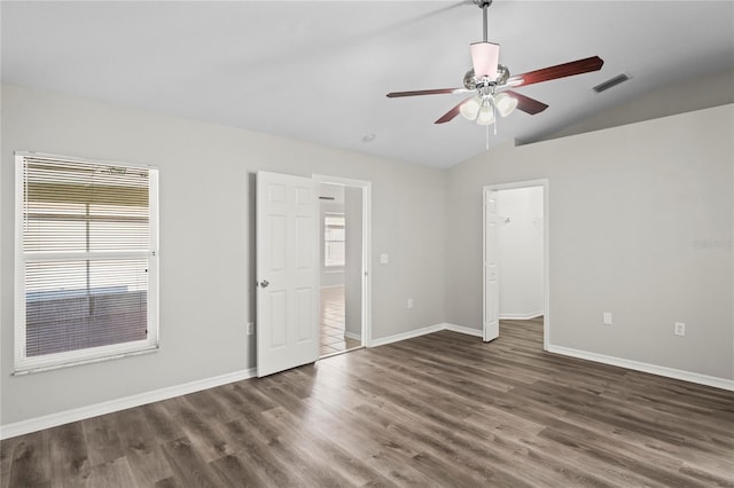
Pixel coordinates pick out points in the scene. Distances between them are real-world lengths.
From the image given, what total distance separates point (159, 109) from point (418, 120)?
8.47 ft

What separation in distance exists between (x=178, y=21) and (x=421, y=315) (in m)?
4.68

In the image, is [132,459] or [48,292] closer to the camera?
[132,459]

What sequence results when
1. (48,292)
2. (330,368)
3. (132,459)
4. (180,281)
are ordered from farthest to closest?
(330,368) > (180,281) > (48,292) > (132,459)

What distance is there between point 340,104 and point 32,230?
106 inches

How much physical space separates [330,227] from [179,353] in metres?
7.34

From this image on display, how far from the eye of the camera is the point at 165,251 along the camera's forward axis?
11.1 feet

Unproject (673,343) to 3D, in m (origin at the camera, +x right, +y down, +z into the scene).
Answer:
(3.16, 1.02, 3.94)

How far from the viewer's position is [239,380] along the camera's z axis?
151 inches

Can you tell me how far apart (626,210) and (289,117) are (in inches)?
149

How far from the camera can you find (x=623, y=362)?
14.0 feet

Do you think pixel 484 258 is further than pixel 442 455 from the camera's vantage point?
Yes

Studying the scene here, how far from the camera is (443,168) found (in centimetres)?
603

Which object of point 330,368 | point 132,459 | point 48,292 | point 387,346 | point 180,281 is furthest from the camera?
point 387,346

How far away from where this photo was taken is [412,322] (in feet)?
18.6

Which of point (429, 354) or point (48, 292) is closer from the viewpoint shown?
point (48, 292)

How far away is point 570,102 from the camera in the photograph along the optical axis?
4422 mm

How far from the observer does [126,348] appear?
10.6ft

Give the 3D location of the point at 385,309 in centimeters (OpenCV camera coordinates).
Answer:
(26, 92, 532)

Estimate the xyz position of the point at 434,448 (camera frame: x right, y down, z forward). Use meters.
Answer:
(0.45, 1.38, 2.58)

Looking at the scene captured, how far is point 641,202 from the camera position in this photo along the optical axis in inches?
163

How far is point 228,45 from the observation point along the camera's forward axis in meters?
2.63

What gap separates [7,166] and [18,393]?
1626 mm
